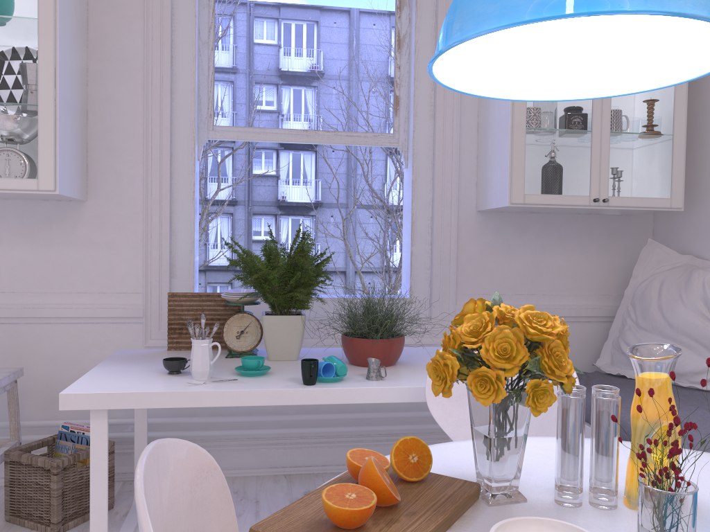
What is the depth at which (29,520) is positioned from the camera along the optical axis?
2.26 meters

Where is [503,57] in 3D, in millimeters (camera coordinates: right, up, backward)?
(344, 485, -1427)

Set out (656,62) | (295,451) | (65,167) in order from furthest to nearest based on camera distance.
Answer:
(295,451) → (65,167) → (656,62)

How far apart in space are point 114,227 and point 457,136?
5.39 feet

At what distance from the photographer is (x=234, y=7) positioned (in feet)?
9.61

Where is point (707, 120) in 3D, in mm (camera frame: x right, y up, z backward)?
(1585, 656, -2765)

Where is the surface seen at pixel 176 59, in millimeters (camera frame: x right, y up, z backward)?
(-810, 936, -2789)

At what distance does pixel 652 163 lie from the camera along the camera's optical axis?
2.69 meters

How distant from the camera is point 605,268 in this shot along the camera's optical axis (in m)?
3.10

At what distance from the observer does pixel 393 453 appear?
106 centimetres

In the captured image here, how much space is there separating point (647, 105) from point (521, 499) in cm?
221

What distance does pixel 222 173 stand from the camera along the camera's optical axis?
239 inches

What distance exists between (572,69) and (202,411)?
2.16 m

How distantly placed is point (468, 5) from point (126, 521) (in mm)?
2143

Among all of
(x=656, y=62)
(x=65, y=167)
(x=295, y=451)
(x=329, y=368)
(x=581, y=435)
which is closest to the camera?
(x=581, y=435)

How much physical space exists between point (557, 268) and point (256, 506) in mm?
1797

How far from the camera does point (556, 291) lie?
10.1 ft

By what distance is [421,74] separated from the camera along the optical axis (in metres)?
2.96

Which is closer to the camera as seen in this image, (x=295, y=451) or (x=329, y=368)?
(x=329, y=368)

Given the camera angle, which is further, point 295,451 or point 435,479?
point 295,451

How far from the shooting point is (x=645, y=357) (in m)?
1.08

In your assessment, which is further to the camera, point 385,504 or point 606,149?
point 606,149

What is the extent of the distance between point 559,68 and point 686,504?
1.00 m
